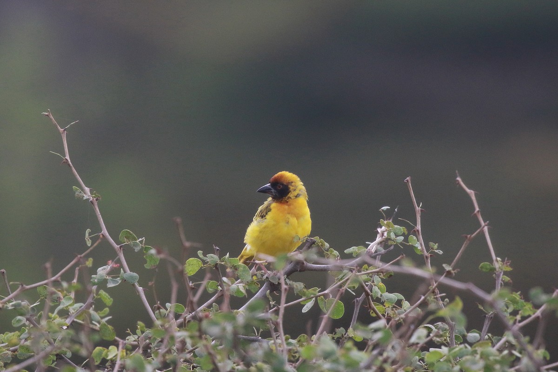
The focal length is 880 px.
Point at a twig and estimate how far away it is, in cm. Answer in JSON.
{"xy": [98, 215], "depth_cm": 67.6}
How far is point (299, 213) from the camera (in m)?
0.982
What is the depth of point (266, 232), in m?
0.964
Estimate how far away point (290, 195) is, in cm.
101.4
